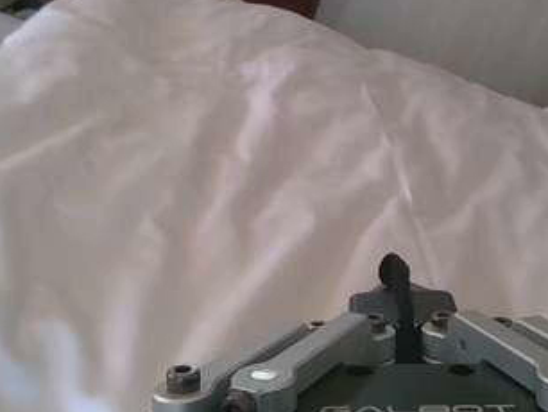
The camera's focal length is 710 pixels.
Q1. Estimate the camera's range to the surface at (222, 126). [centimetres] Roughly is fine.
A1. 80

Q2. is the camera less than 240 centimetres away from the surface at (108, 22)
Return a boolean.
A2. True

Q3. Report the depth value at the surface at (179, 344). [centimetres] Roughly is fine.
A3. 45

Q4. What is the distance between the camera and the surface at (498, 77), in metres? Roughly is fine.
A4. 3.63

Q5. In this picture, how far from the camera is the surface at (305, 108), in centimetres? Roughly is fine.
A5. 94

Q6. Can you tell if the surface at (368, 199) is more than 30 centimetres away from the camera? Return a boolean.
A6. True

